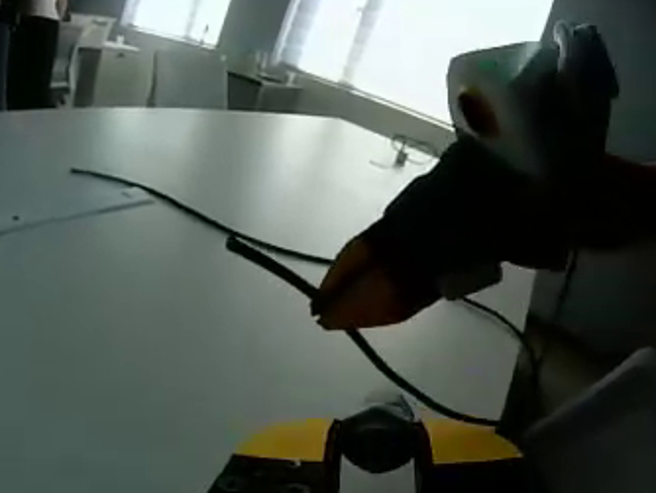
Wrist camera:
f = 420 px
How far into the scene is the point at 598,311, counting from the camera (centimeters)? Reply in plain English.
The point at 598,311 is at a depth of 203.4 centimeters.
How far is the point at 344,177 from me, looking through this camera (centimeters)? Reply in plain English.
In this image, the depth of the point at 344,177 is roughly 107.2 centimeters.
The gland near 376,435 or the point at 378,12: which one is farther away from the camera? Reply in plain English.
Between the gland near 376,435 and the point at 378,12, the more distant from the lens is the point at 378,12.
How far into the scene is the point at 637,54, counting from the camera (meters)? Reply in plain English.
The point at 637,54 has a depth from the camera of 1.610 meters.
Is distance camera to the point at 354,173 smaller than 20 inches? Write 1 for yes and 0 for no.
0
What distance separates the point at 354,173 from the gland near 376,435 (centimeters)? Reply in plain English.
The distance of the point at 354,173 from the gland near 376,435 is about 108.1 centimeters.
